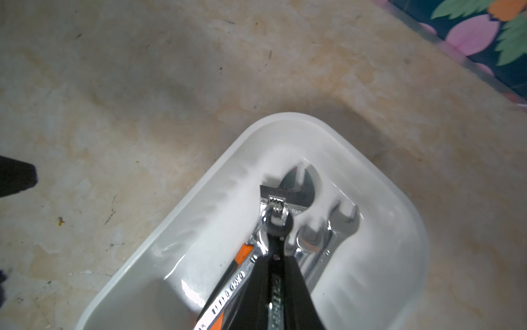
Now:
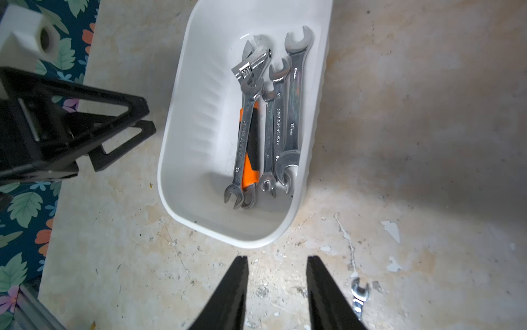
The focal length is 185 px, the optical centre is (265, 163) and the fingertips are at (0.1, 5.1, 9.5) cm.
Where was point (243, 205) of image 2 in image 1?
out of view
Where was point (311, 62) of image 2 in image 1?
[341, 253]
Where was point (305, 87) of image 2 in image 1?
[323, 277]
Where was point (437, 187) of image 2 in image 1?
out of view
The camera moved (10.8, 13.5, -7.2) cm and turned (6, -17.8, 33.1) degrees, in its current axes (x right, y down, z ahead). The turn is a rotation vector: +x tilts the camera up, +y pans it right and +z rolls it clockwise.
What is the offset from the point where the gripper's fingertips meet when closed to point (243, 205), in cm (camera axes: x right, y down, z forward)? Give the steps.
In image 1: out of view, so can't triangulate
Depth by eye ≈ 21.6 cm
Right of the camera ≈ -2.5 cm
Down from the camera ≈ 4.6 cm
Offset = (right, down, depth) - fingertips = (-2.5, 4.6, 21.6) - (0.1, 5.1, 9.5) = (-2.6, -0.5, 12.1) cm
Would the fingertips close on that exact spot? no
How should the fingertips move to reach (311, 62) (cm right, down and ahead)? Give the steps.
In image 1: (341, 253)
Lens distortion: small
Corrected for the turn = (341, 253) rotated by (-6, 17.8, -33.1) degrees = (485, 210)
Parallax in x = 485 - 311 = 174 px
Pixels from centre = 485 - 265 = 220 px
Depth = (focal length · move right - pixels from centre · move ahead) / parallax = (185 · 10.8 - 220 · (-7.2)) / 174 = (1998 - (-1584)) / 174 = 3582 / 174 = 20.6 cm
Right of the camera ≈ 5.1 cm
Down from the camera ≈ -10.4 cm
Offset = (right, down, depth) - fingertips = (5.1, -10.4, 20.6) - (0.1, 5.1, 9.5) = (5.0, -15.5, 11.1) cm
Would the fingertips close on that exact spot? no
